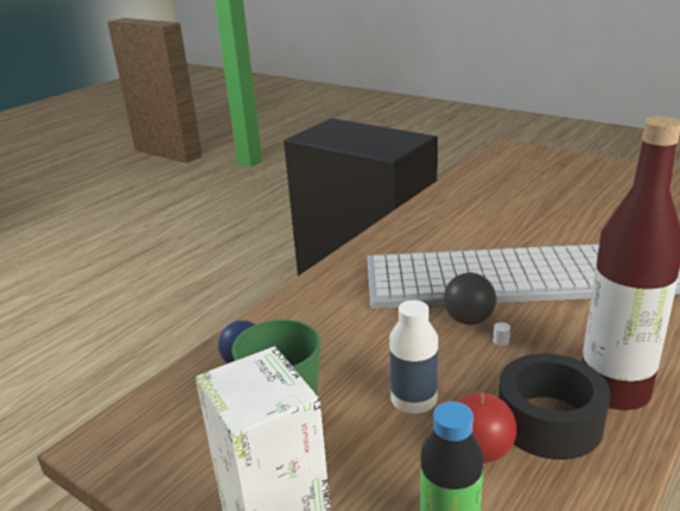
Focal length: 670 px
From the camera, how far is the bottle @ x=451, y=479?
Answer:
Somewhere near 0.517 m.
The spot at x=325, y=497 or the spot at x=585, y=212, farther from camera?
Answer:
the spot at x=585, y=212
So which is further, the ball @ x=470, y=298 or the spot at x=519, y=220?
Answer:
My answer is the spot at x=519, y=220.
Check which of the spot at x=439, y=294 and the spot at x=595, y=321 is farther from the camera.
Answer:
That would be the spot at x=439, y=294.
depth from camera for the keyboard @ x=497, y=265
Answer:
Roughly 0.949 m.
Camera-to-spot at x=552, y=313 range?
Answer:
Around 0.867 m.
What's the depth to the spot at x=405, y=319?
Answer:
0.675 m, roughly.
What's the length of the vector from the bottle @ x=451, y=479 to the spot at x=439, y=294?
Answer:
About 0.402 m apart.
